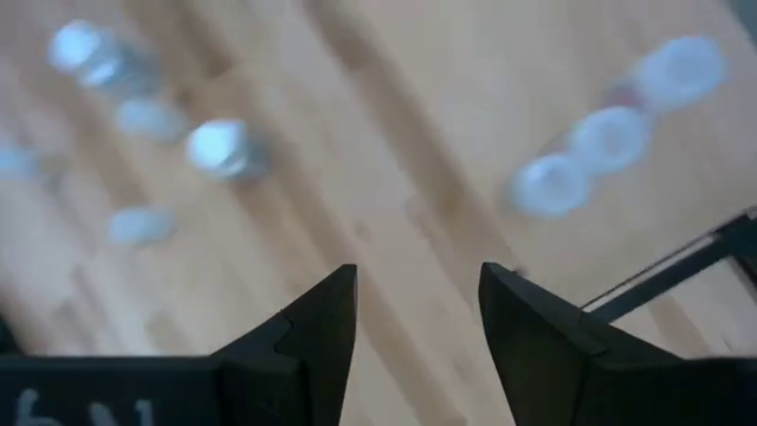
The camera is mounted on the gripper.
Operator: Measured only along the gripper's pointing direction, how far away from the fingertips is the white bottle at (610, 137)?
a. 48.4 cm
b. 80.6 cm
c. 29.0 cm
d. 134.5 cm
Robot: c
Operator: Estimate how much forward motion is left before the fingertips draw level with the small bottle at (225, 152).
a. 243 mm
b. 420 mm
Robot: a
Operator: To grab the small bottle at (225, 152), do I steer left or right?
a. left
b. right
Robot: a
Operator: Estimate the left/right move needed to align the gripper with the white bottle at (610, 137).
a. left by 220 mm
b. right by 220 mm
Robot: b
